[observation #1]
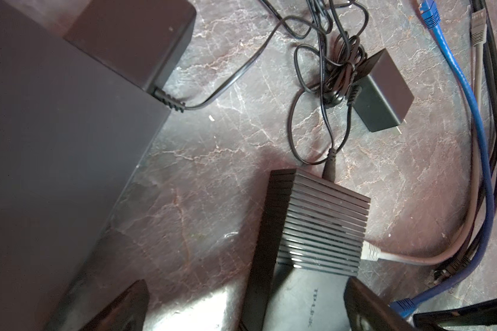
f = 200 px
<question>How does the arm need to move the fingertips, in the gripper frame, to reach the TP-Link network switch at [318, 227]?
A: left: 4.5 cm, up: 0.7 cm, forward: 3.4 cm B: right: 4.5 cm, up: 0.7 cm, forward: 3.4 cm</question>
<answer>B: right: 4.5 cm, up: 0.7 cm, forward: 3.4 cm</answer>
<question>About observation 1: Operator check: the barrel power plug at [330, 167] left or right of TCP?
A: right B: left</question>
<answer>A: right</answer>
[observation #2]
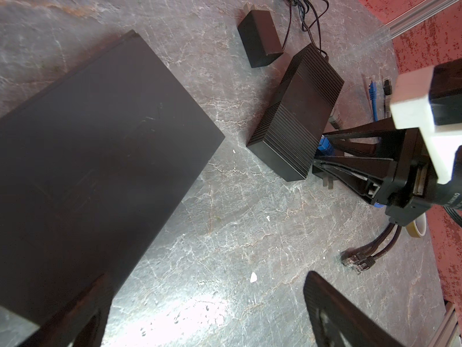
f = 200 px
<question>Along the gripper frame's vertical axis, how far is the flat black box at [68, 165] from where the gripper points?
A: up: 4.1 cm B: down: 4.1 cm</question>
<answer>A: up: 4.1 cm</answer>
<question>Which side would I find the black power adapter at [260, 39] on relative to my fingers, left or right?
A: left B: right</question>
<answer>B: right</answer>
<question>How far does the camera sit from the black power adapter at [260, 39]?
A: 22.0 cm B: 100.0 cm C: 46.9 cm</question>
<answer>A: 22.0 cm</answer>
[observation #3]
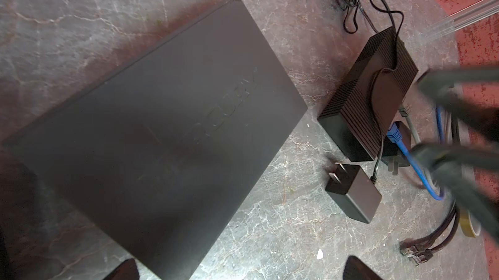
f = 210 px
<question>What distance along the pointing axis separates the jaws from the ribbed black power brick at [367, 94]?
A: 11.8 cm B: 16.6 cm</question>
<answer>B: 16.6 cm</answer>
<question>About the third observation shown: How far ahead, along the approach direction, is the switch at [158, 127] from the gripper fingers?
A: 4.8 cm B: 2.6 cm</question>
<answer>A: 4.8 cm</answer>
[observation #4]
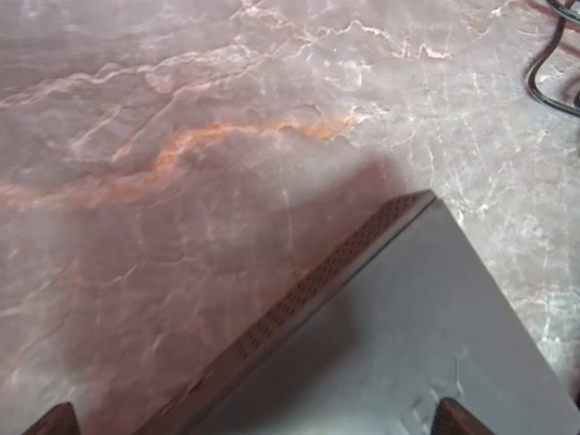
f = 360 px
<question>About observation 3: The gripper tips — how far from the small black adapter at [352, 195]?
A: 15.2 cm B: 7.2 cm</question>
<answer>A: 15.2 cm</answer>
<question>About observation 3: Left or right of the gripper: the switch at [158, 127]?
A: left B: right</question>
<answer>A: left</answer>
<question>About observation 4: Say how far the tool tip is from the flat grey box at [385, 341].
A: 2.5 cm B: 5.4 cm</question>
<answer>B: 5.4 cm</answer>
